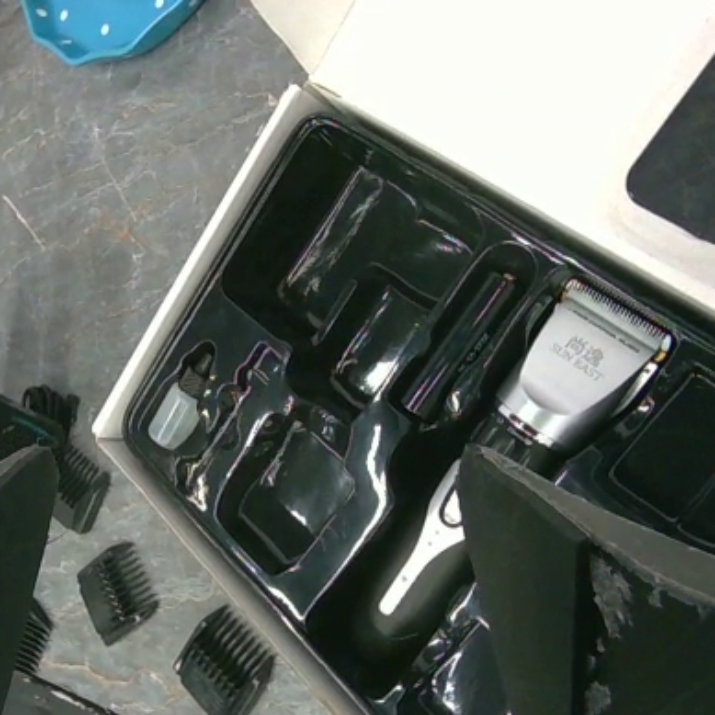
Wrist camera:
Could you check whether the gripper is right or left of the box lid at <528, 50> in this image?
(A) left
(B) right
(A)
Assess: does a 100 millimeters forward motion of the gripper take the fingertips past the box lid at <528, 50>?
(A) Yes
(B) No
(B)
